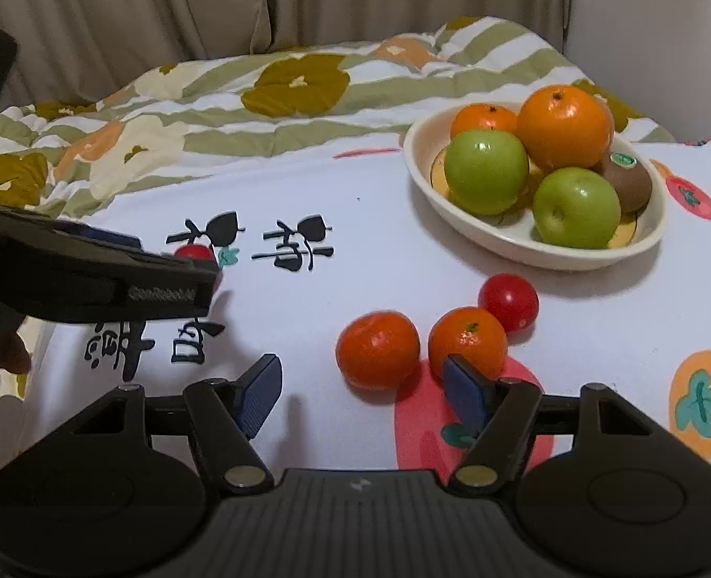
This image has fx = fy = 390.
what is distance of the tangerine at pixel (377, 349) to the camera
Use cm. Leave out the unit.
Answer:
16.4
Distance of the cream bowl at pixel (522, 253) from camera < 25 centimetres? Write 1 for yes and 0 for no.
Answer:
1
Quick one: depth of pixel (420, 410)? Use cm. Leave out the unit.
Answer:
17.5
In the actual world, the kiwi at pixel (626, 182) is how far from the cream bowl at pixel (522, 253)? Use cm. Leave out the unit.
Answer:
10.7
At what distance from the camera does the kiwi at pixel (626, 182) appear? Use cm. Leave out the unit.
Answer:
21.1
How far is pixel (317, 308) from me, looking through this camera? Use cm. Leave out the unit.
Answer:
21.8
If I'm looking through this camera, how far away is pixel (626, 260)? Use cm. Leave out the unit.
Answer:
21.8
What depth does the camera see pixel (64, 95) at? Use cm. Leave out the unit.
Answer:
103.7
